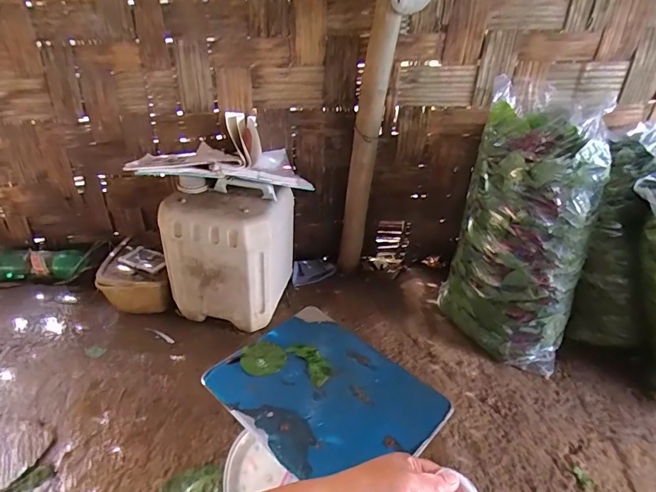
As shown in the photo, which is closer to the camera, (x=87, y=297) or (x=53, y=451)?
(x=53, y=451)

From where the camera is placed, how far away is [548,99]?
1.014m

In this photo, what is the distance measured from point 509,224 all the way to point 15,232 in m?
1.340

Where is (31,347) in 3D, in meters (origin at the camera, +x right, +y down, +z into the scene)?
(-0.706, 0.242, 0.992)

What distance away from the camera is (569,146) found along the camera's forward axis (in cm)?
83.3

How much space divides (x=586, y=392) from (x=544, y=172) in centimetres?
54.2

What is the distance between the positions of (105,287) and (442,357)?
853mm

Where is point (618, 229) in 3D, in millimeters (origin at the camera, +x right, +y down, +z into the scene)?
(698, -41, 1003)

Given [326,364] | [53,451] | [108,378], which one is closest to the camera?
[326,364]

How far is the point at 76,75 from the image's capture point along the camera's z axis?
1009 mm

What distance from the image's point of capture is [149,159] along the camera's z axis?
3.318ft

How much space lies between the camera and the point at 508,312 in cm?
98.9

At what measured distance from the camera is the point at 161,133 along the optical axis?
1.085 meters

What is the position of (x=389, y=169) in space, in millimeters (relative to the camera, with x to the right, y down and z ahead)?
(173, -215, 1173)

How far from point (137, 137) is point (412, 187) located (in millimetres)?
759

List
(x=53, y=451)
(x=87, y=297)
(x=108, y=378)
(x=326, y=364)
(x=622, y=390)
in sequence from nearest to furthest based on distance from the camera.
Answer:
(x=326, y=364) → (x=53, y=451) → (x=108, y=378) → (x=622, y=390) → (x=87, y=297)

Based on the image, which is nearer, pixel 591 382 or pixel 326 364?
pixel 326 364

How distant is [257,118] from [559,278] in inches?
32.58

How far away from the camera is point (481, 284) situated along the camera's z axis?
102.9cm

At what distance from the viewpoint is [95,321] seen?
106.7 centimetres

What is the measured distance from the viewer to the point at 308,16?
3.107 ft

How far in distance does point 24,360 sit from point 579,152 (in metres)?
1.289

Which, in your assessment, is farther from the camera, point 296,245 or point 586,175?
point 296,245
